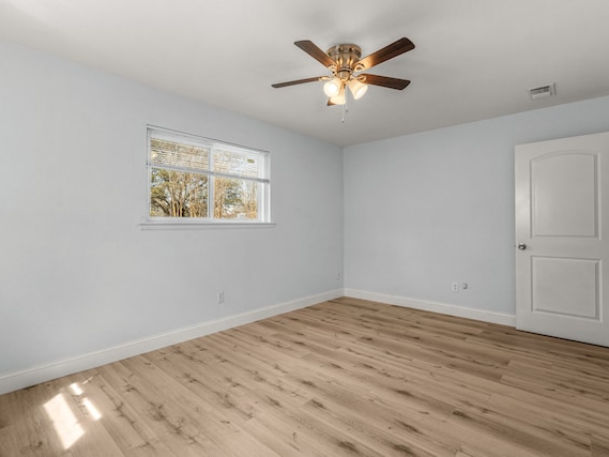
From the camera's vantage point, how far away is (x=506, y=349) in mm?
3243

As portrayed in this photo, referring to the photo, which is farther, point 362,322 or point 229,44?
point 362,322

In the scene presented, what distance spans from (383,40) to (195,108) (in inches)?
81.1

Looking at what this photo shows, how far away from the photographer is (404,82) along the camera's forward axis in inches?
96.4

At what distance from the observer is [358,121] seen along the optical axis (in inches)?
166

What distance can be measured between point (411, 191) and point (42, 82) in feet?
14.2

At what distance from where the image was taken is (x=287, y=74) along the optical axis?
9.48 feet

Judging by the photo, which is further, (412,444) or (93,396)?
(93,396)

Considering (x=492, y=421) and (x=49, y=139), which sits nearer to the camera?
(x=492, y=421)

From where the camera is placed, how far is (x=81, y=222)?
2680 millimetres

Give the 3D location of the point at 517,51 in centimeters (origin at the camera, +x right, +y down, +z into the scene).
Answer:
(163, -135, 259)

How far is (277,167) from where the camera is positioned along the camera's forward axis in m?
4.43

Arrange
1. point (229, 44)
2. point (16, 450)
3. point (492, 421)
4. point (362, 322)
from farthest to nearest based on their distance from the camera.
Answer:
point (362, 322), point (229, 44), point (492, 421), point (16, 450)

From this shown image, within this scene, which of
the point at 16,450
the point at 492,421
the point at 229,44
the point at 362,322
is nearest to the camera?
the point at 16,450

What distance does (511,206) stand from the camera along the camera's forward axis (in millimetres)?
4040

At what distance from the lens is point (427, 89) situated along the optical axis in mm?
3246

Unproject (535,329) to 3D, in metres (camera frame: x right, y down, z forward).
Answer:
(2.54, 1.11, 3.72)

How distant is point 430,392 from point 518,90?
2936 mm

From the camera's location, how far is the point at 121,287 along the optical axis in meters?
2.91

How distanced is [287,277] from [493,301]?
2617 mm

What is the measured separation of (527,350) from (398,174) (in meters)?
2.72

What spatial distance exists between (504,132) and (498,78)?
1.25 m

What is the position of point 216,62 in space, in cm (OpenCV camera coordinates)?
(-73, -136, 269)
